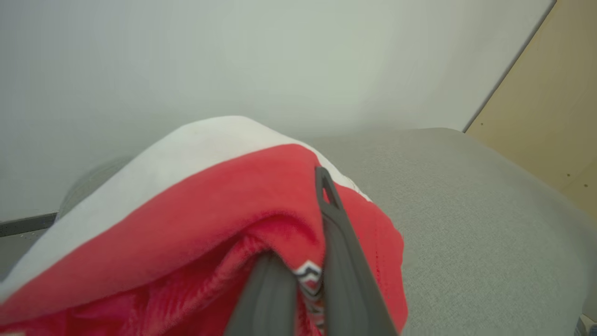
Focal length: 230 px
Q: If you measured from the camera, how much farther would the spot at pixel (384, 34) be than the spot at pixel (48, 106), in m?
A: 0.147 m.
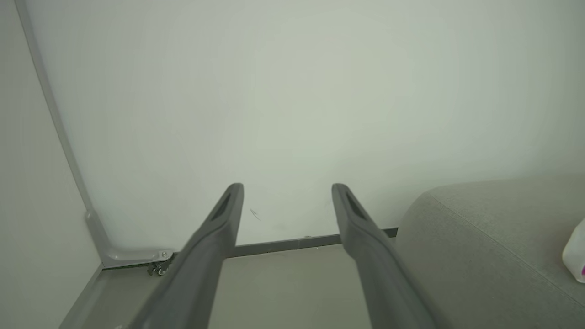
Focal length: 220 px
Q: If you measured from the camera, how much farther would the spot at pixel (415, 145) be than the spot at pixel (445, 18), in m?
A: 0.170 m.
